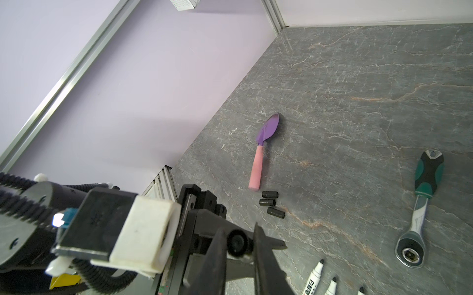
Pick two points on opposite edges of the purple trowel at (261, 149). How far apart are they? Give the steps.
True size ≈ 19.7 cm
Opposite edges: (250, 189), (271, 116)
Apparent size = √((271 − 250)² + (189 − 116)²) = 76 px
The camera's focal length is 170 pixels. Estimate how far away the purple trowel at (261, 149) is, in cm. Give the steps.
Distance from the camera = focal length × true size / apparent size = 170 × 19.7 / 76 = 44.1 cm
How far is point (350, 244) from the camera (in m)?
0.254
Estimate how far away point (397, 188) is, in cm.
25.1
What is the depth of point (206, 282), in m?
0.060
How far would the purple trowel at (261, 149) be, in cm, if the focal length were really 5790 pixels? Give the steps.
Distance from the camera = focal length × true size / apparent size = 5790 × 19.7 / 76 = 1500.8 cm
